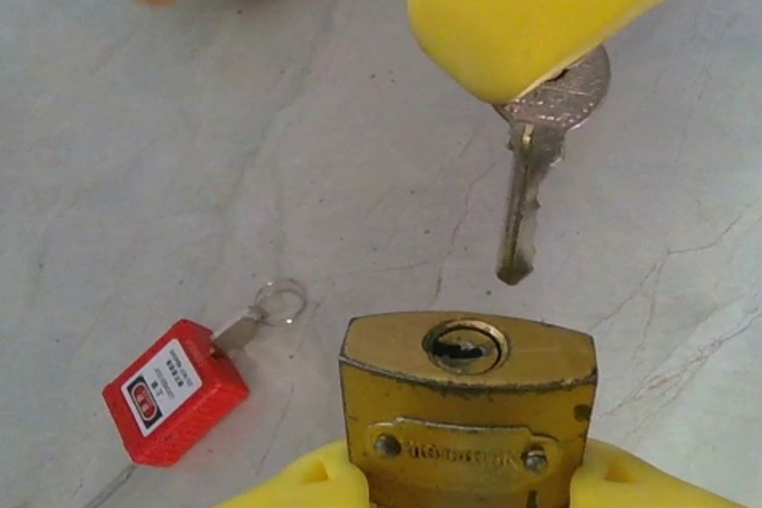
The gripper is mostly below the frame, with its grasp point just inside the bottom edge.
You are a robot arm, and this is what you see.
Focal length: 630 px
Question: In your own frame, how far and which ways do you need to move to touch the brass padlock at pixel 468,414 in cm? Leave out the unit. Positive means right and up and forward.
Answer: 0.0, 2.6, -1.4

